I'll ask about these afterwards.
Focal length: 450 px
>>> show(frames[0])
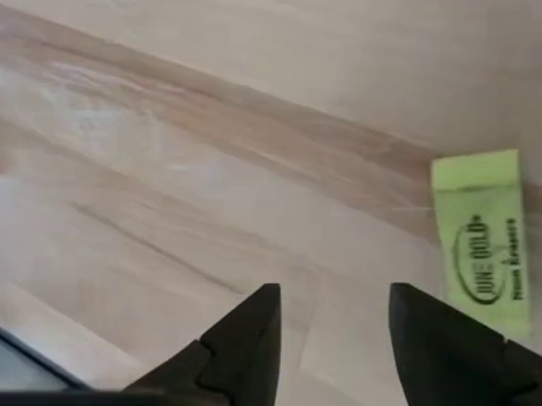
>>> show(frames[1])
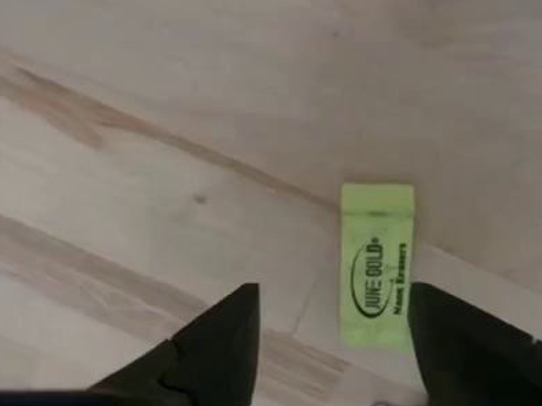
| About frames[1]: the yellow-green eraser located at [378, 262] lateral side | right |
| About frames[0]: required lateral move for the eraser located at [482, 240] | right |
